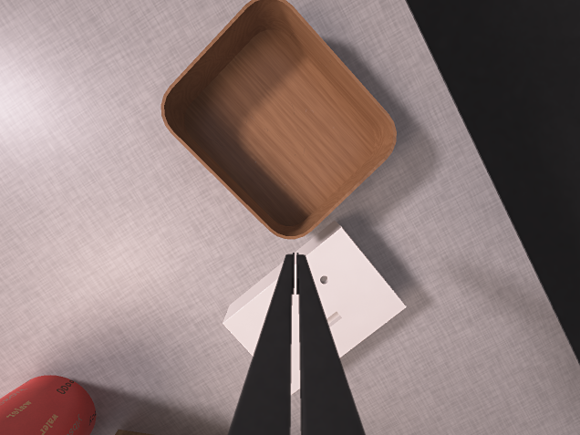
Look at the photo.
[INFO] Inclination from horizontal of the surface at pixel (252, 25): 90°
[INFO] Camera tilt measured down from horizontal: 81°
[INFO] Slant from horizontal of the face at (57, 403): 83°
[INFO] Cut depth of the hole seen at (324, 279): 0.5cm
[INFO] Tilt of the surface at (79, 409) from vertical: 7°
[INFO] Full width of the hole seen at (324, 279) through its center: 0.6cm
